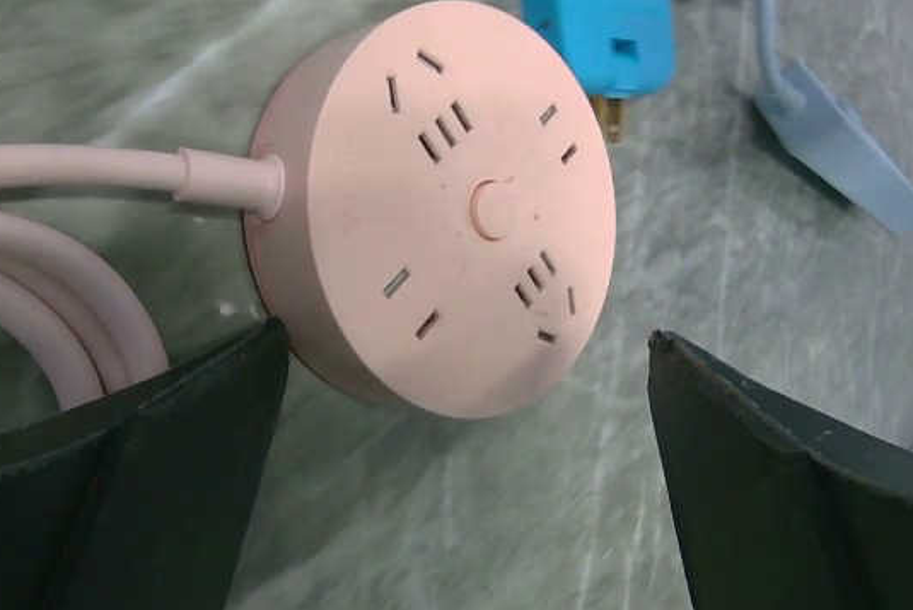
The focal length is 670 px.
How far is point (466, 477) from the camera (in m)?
0.195
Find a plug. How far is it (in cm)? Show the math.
Position in the image: (818, 129)
Edges: (824, 180), (866, 131)
Apparent size = √((866 - 824)² + (180 - 131)²) = 65 px
True size ≈ 3.1 cm
Depth = focal length · true size / apparent size = 670 · 3.1 / 65 = 32.0 cm
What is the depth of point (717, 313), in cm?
30.1
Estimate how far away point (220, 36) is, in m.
0.146
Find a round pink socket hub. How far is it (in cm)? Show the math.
Position in the image: (434, 257)
Edges: (430, 4), (430, 409)
Apparent size = 409 - 4 = 405 px
True size ≈ 9.1 cm
Depth = focal length · true size / apparent size = 670 · 9.1 / 405 = 15.1 cm
